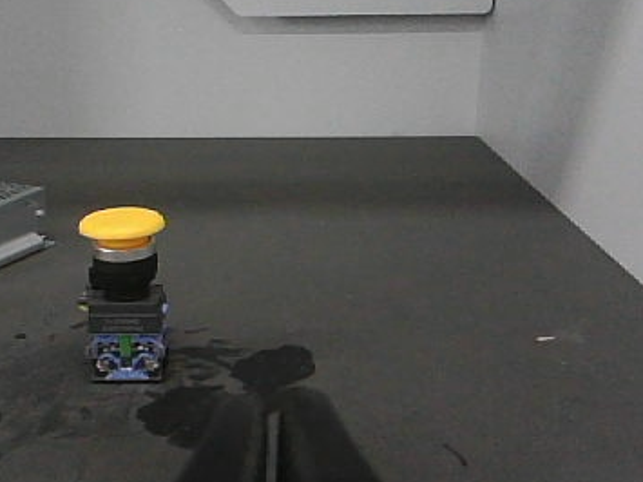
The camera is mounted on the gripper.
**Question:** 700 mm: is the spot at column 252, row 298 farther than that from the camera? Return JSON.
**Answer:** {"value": false}

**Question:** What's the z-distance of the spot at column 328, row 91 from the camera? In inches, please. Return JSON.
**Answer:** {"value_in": 38.5}

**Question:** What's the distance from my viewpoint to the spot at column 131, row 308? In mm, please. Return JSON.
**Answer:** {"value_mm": 402}

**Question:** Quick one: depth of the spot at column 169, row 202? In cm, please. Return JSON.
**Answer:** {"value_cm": 72.2}

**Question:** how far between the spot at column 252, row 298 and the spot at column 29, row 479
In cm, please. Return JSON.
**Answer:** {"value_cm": 20.3}

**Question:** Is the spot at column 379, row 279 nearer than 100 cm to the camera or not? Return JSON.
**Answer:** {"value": true}

